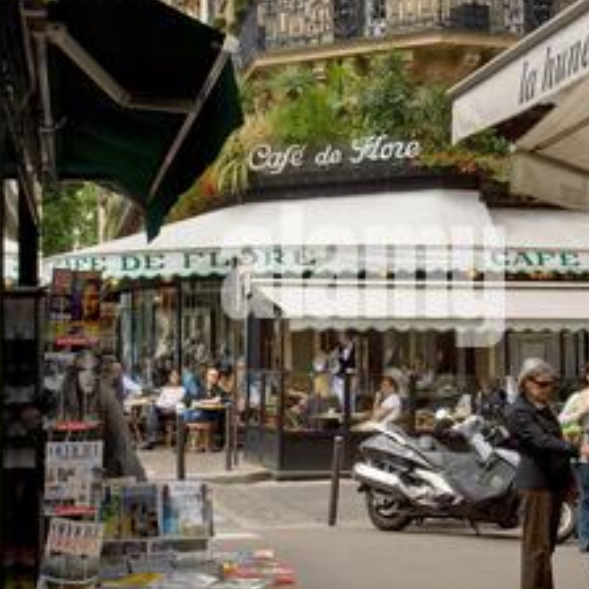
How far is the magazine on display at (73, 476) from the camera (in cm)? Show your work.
Endpoints: (72, 439), (72, 513)
True size ≈ 32.7 cm
Size in pixels = 513 − 439 = 74 px
Focal length ≈ 1350 px
Distance = focal length × true size ÷ size in pixels = 1350 × 32.7 ÷ 74 = 596.6 cm
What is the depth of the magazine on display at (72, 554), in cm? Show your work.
Endpoints: (72, 518), (72, 583)
True size ≈ 28.5 cm
Size in pixels = 583 − 518 = 65 px
Distance = focal length × true size ÷ size in pixels = 1350 × 28.5 ÷ 65 = 591.9 cm
